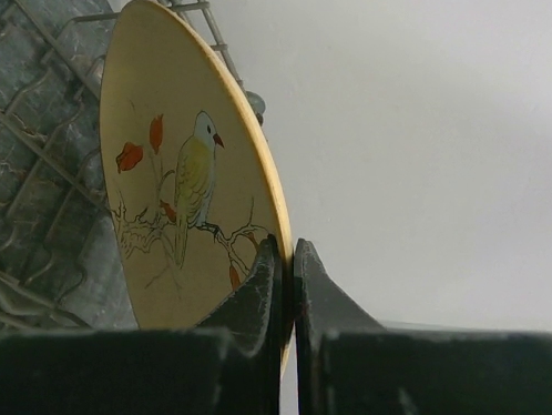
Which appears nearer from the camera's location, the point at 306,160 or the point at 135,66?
the point at 135,66

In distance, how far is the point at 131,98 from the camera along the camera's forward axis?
0.23 meters

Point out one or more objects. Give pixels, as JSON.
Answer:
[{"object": "plate", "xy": [171, 178]}]

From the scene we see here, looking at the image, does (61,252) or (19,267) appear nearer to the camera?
(19,267)

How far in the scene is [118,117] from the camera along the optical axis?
24.5 centimetres

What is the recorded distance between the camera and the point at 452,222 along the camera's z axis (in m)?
0.45

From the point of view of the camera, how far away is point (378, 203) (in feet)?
1.49

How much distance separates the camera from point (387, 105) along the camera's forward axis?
0.36 m

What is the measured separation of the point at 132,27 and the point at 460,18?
0.706ft

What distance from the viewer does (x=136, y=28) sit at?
0.667 ft

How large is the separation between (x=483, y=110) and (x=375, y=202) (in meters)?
0.15

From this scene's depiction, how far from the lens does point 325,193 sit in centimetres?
46.1

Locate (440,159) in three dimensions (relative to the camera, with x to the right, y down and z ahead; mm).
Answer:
(151, -44, 389)

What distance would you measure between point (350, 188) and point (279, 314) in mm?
369

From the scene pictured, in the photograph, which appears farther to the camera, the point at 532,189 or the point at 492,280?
the point at 492,280

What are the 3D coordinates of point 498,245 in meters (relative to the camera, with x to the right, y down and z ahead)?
(0.246, 0.042, 0.468)

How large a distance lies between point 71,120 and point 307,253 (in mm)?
208

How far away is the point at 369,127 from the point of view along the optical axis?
1.236 feet
